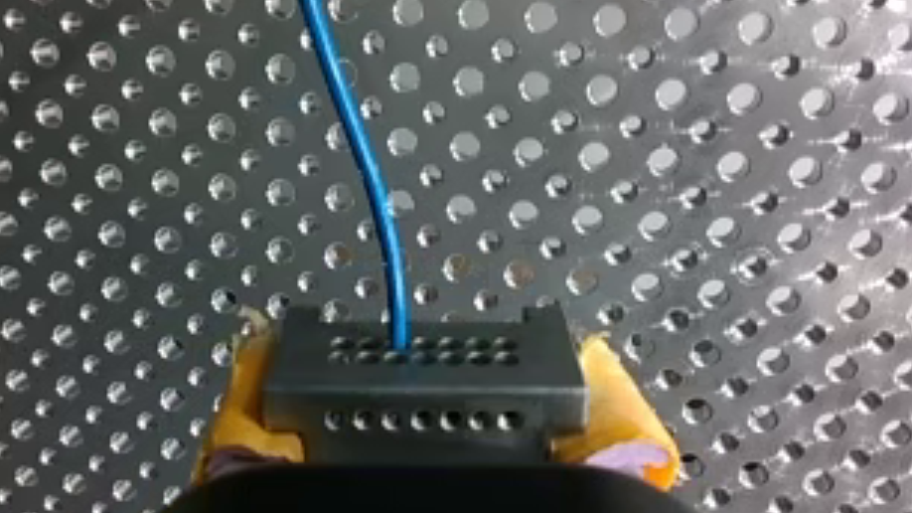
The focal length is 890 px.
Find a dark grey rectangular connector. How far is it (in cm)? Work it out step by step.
Pixel: (460, 401)
Edges: (266, 386), (582, 386)
Size in the image = 582 − 266 = 316 px
Actual size ≈ 4.4 cm
Distance from the camera = focal length × actual size ÷ size in the image = 890 × 4.4 ÷ 316 = 12.4 cm
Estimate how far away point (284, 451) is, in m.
0.13
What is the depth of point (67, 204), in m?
0.31
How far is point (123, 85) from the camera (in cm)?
29.4
